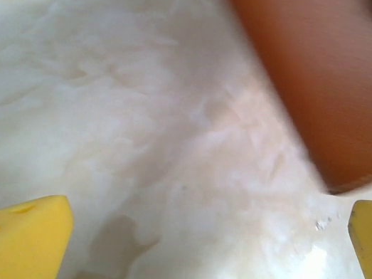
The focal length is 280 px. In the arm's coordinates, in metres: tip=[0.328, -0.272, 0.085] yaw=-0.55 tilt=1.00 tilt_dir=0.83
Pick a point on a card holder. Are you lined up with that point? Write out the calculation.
Card holder: at (341, 58)
Spot straight below the gripper: (174, 234)
Error right in the image ≈ 0.025 m
Error up in the image ≈ 0.035 m
Image right, in the arm's axes = (cos(yaw), sin(yaw)) = (cos(-0.55), sin(-0.55)) = (0.853, -0.523)
Image up, in the arm's axes = (-sin(yaw), cos(yaw)) = (0.523, 0.853)
Move = error right * image right + error up * image up = 0.025 * (0.853, -0.523) + 0.035 * (0.523, 0.853) = (0.040, 0.017) m
New position = tip + move = (0.328, -0.272) + (0.040, 0.017) = (0.368, -0.255) m
Length of the move = sqrt(0.040^2 + 0.017^2) = 0.043 m
Lined up (within 0.02 m)? 0.043 >= 0.02, so no
